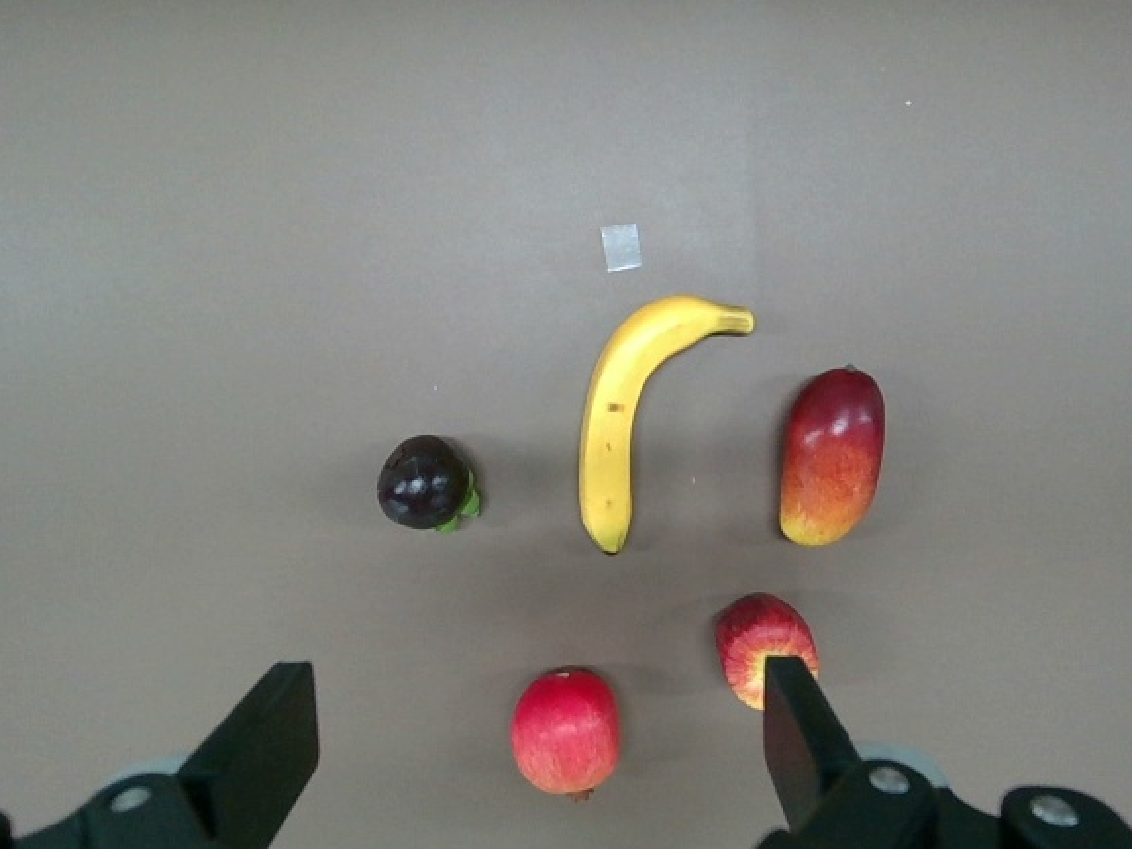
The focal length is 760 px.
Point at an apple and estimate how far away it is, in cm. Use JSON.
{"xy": [758, 626], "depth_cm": 48.6}
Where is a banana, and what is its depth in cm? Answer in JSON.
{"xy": [668, 326], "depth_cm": 49.4}
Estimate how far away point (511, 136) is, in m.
0.51
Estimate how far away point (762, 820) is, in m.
0.56
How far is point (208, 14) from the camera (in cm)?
51.0
